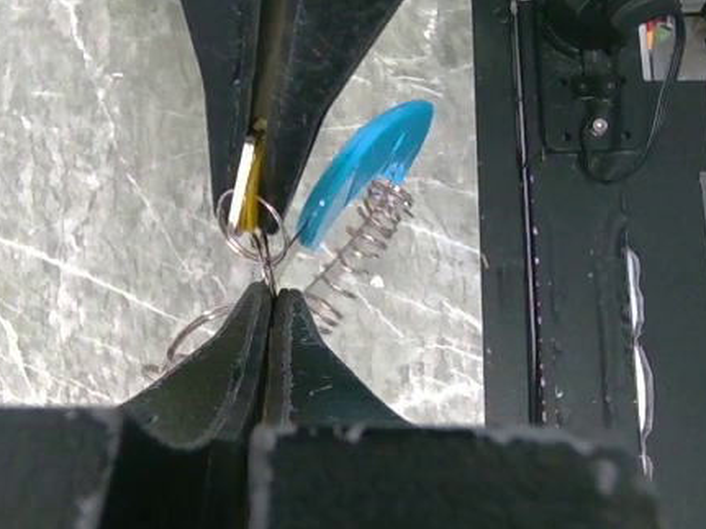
far object the spot at x=17, y=423 vs the spot at x=598, y=284 = The spot at x=598, y=284
the spot at x=369, y=2 range from camera = 9 cm
depth of the spot at x=18, y=205 = 49 cm
the spot at x=429, y=167 distance from viewpoint = 47 cm
the spot at x=533, y=372 distance to camera = 46 cm
distance camera to the spot at x=305, y=48 = 10 cm
